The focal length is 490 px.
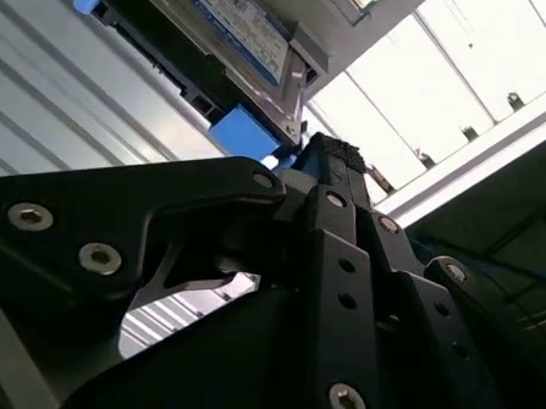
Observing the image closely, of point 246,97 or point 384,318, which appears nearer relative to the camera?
point 384,318

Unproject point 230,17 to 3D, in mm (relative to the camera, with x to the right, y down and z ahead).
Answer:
(-22, -97, 251)

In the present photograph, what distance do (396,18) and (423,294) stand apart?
27.6cm

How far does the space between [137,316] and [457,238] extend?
1.12 meters

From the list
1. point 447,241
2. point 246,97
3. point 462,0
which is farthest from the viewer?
point 447,241

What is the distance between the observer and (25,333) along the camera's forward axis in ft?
0.23

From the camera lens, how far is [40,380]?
6.7cm

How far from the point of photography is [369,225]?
12.3 cm

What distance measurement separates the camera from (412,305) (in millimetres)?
91

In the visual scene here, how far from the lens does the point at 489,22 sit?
327 millimetres

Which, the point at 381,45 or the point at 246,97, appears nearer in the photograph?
the point at 246,97

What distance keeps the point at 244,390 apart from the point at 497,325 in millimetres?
61

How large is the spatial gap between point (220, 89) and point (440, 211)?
1.27m

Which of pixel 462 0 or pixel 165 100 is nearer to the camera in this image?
pixel 462 0

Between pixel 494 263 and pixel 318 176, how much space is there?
56.85 inches

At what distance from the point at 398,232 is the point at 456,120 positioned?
0.28m

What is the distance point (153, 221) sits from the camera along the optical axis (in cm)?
8.9

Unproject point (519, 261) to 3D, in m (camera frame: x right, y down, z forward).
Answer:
(0.752, 0.176, 1.437)

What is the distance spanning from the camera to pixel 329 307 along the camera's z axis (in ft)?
0.26

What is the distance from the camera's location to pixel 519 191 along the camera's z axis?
4.283 feet

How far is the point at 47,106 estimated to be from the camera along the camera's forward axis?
396mm

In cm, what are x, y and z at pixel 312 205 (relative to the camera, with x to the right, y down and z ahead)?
(0.9, 0.0, 11.4)

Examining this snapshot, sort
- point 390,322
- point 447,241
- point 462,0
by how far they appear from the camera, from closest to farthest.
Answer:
1. point 390,322
2. point 462,0
3. point 447,241
